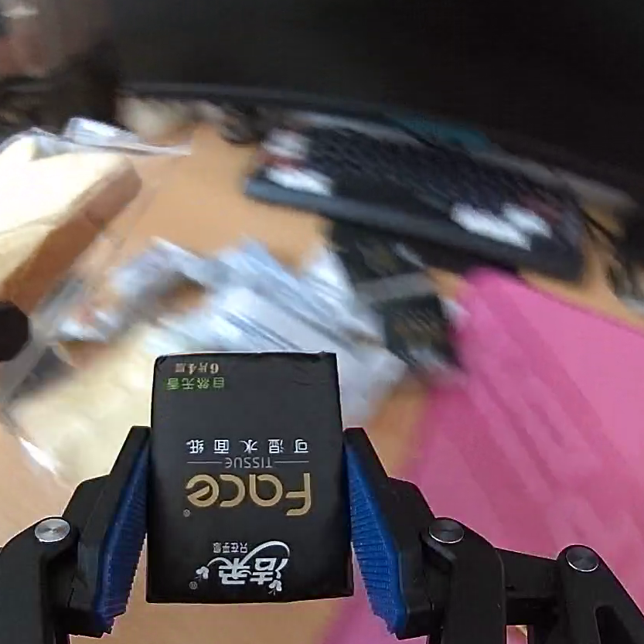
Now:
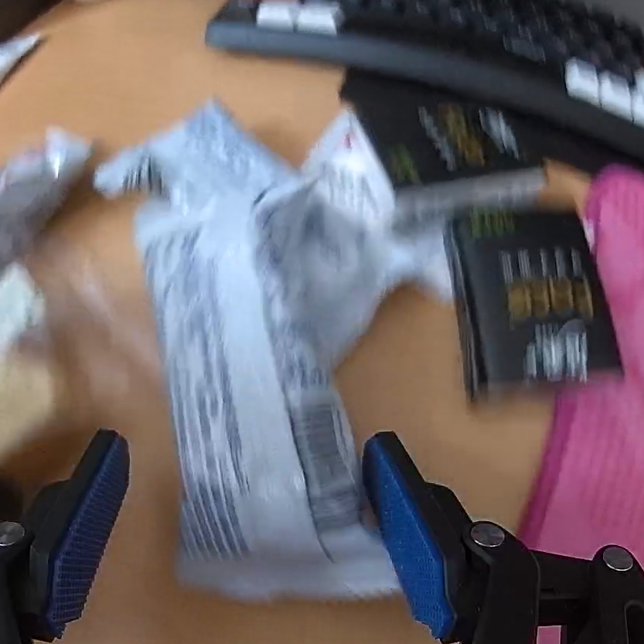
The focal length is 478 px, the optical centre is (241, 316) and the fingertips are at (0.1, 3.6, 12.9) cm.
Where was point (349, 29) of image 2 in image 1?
[341, 194]
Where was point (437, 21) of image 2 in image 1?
[388, 187]
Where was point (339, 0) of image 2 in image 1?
[333, 173]
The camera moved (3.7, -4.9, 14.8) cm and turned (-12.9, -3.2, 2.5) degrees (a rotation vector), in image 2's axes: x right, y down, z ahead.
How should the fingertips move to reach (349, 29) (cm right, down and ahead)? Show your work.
Match in image 1: (341, 194)
Lens distortion: too large to triangulate
Estimated depth: about 20.6 cm
Right of the camera: about 5.5 cm
Down from the camera: about -14.5 cm
From the fingertips = (right, down, depth) - fingertips = (5.5, -14.5, 20.6) - (0.1, 3.6, 12.9) = (5.4, -18.1, 7.7) cm
Would the fingertips close on that exact spot? no
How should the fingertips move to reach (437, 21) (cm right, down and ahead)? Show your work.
Match in image 1: (388, 187)
Lens distortion: too large to triangulate
Estimated depth: about 19.3 cm
Right of the camera: about 9.9 cm
Down from the camera: about -15.0 cm
From the fingertips = (right, down, depth) - fingertips = (9.9, -15.0, 19.3) - (0.1, 3.6, 12.9) = (9.8, -18.6, 6.4) cm
Would the fingertips close on that exact spot? no
